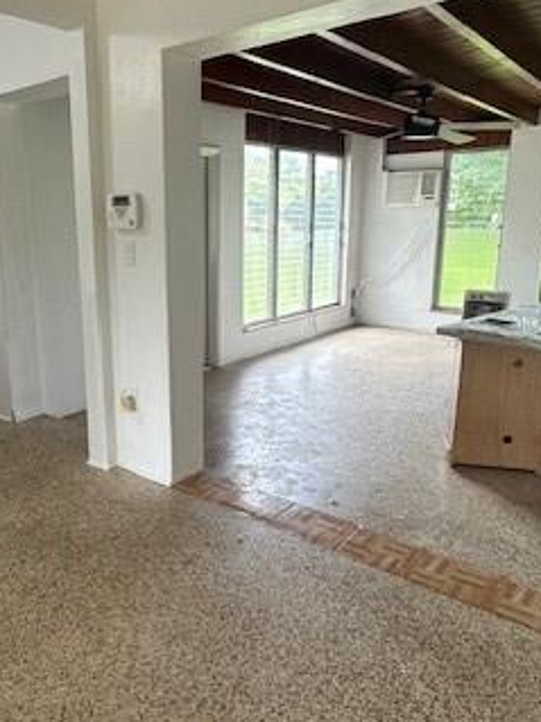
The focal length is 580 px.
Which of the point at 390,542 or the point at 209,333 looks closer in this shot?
the point at 390,542

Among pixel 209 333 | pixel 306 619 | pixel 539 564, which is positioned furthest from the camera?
pixel 209 333

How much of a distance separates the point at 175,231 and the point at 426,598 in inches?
75.4

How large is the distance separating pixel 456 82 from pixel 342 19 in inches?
96.1

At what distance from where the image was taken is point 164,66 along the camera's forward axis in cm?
259

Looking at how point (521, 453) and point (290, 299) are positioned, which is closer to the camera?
point (521, 453)

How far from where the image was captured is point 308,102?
4885 mm

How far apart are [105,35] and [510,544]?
3.03 meters

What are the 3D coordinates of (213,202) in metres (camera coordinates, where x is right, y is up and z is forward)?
(-0.56, 1.47, 5.33)

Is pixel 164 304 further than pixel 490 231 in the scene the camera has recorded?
No

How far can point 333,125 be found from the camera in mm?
6402

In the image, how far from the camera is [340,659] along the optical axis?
1.97m

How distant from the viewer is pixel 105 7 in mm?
2701

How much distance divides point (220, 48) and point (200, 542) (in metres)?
2.19

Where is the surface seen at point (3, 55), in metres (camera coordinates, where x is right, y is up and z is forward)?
(-1.55, 1.76, 3.15)

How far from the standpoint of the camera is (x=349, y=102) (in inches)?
210

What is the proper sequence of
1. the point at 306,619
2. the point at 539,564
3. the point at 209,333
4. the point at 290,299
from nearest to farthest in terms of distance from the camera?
the point at 306,619 → the point at 539,564 → the point at 209,333 → the point at 290,299

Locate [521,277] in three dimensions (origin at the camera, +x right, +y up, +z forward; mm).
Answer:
(2489, 865, 6373)

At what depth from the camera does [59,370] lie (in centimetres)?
407

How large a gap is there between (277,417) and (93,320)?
170 centimetres

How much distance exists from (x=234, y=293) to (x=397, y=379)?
1698mm

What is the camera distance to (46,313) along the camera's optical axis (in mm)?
3919

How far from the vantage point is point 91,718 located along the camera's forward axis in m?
1.65
